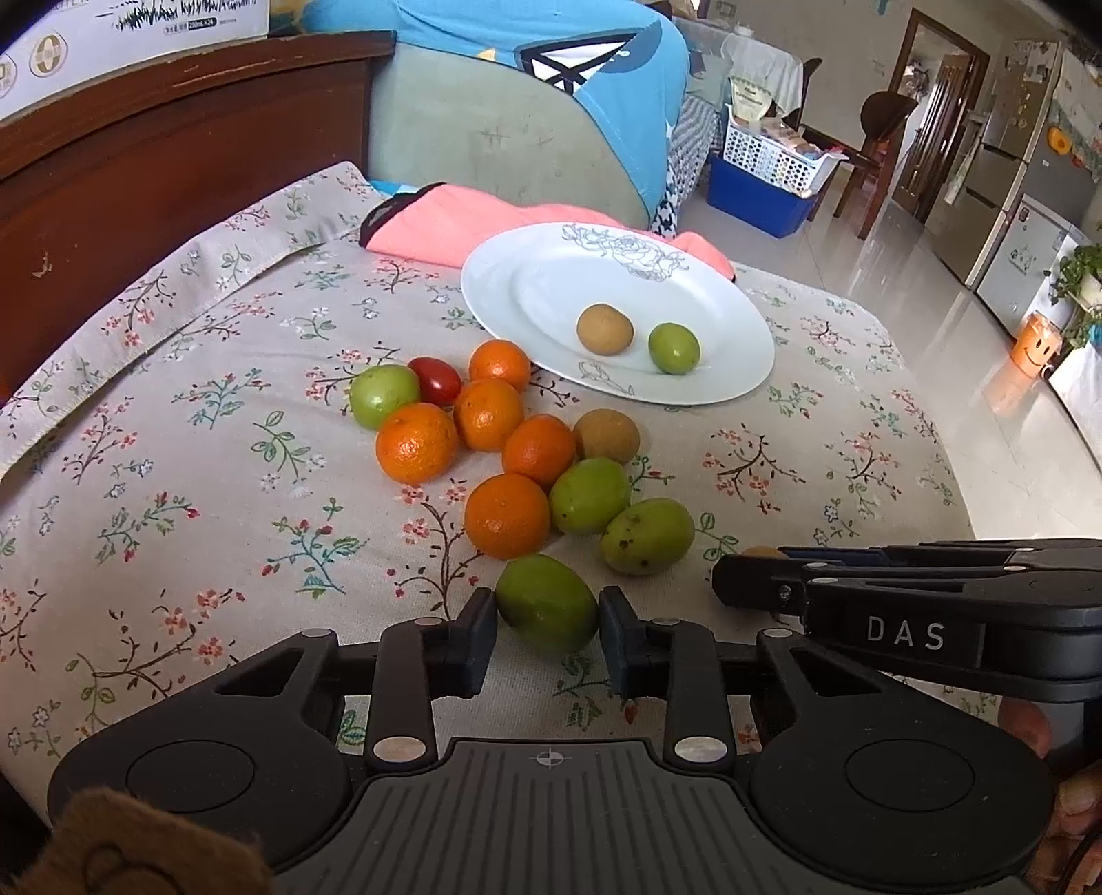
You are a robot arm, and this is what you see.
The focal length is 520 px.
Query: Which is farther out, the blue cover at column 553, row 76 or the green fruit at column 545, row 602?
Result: The blue cover
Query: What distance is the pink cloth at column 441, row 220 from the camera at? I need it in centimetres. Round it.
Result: 35 centimetres
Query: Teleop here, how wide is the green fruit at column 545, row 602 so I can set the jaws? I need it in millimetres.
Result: 33 millimetres
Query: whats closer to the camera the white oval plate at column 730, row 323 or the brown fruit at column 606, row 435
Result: The brown fruit
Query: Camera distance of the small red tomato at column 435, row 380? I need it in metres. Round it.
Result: 0.23 metres
